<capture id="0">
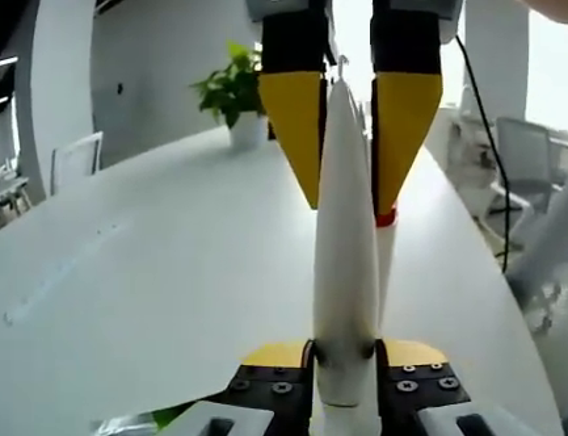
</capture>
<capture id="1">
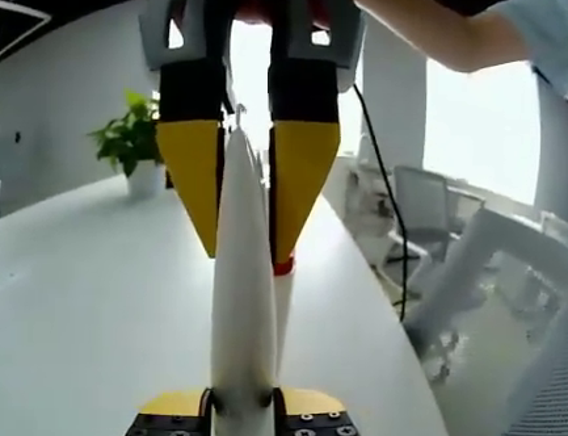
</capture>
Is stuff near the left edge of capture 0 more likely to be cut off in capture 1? Yes.
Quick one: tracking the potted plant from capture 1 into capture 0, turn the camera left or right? Right.
